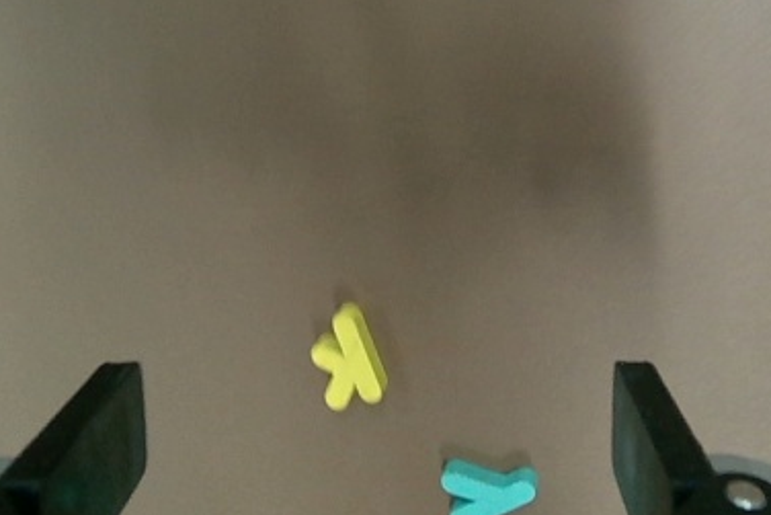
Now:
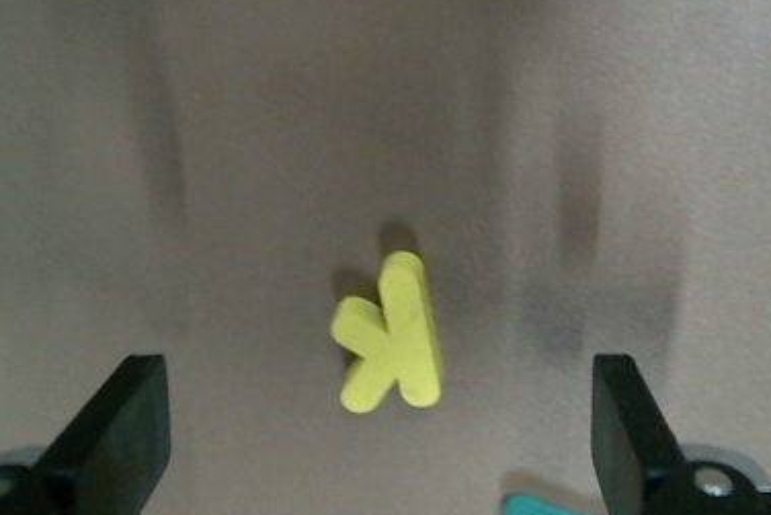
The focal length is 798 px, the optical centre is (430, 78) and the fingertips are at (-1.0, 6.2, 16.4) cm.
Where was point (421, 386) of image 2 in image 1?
[370, 390]
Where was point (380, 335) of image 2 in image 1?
[339, 357]
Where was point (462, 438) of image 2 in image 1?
[404, 423]
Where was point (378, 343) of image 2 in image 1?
[339, 363]
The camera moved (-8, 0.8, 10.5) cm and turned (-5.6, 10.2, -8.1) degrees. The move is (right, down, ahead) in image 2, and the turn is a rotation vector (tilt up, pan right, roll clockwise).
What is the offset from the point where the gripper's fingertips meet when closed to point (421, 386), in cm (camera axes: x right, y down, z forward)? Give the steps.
In image 1: (370, 390)
Lens distortion: small
Corrected for the turn = (370, 390) rotated by (5.6, -10.2, 8.1) degrees = (190, 291)
Parallax in x = 190 - 421 = -231 px
Pixels from centre = 190 - 430 = -240 px
Depth = (focal length * move right - pixels from centre * move ahead) / parallax = (798 * (-8) - (-240) * 10.5) / (-231) = (-6384 - (-2520)) / (-231) = -3864 / (-231) = 16.7 cm
Right of the camera = (x - centre x) * depth / focal length = (421 - 430) * 16.7 / 798 = -0.2 cm
Down from the camera = (y - centre y) * depth / focal length = (386 - 78) * 16.7 / 798 = 6.4 cm
Offset = (right, down, depth) - fingertips = (-0.2, 6.4, 16.7) - (-1.0, 6.2, 16.4) = (0.8, 0.2, 0.3) cm
Would the fingertips close on that exact spot? yes
